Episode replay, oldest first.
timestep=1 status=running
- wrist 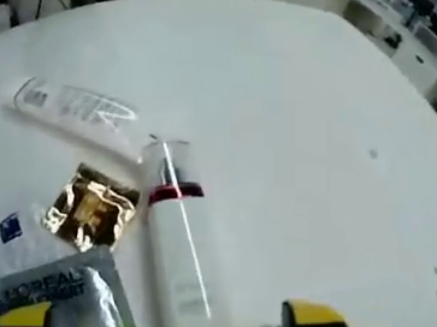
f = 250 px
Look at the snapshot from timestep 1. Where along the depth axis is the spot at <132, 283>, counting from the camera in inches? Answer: 6.0
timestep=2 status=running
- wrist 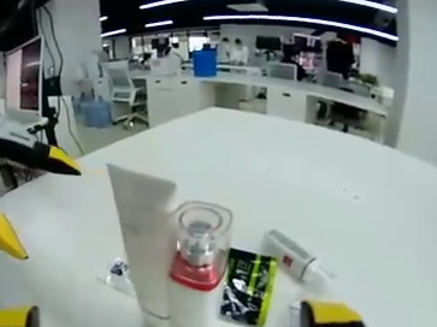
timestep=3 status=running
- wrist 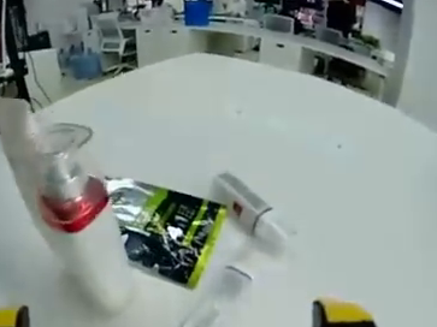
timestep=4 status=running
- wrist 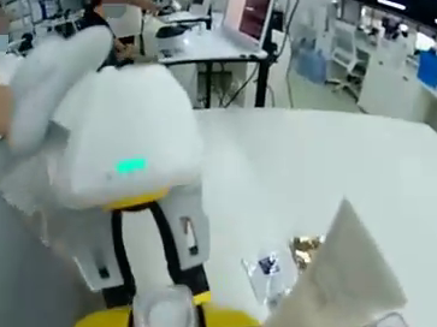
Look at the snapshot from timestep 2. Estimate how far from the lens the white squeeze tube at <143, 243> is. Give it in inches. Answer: 7.0
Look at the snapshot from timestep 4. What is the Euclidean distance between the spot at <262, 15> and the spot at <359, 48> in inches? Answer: 114.9
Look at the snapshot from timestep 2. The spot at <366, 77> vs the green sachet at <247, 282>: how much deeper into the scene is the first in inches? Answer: 159.3
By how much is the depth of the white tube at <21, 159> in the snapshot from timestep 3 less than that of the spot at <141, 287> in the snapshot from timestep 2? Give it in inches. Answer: 3.1
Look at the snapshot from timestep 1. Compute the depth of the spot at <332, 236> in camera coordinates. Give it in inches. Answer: 8.6
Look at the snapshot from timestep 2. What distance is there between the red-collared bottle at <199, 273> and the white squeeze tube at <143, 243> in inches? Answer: 2.0
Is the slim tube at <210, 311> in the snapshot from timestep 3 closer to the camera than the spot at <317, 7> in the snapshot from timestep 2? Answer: Yes.
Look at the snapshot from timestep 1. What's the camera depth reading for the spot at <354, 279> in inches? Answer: 7.8
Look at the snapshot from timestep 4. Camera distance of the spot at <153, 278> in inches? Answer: 10.1
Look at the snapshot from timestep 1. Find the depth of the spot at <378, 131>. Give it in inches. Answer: 13.6
